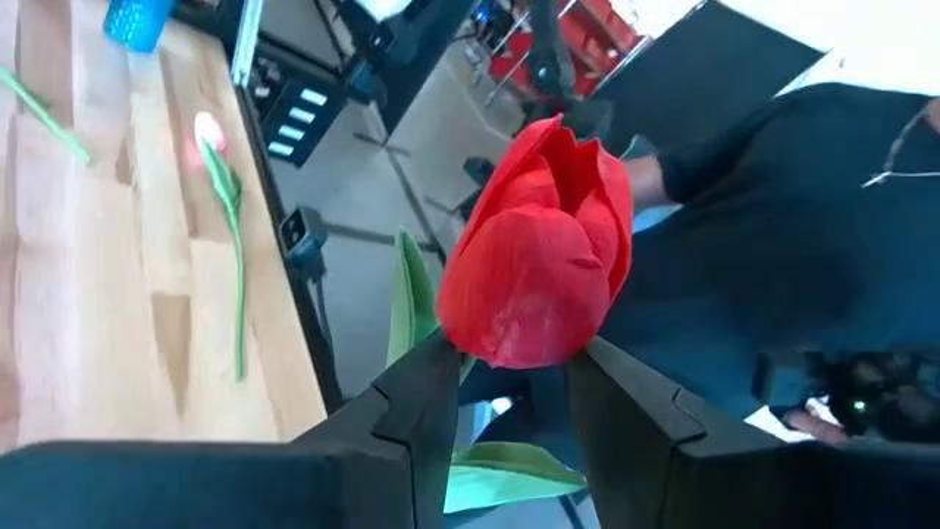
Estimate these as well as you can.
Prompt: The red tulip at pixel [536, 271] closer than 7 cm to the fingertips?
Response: Yes

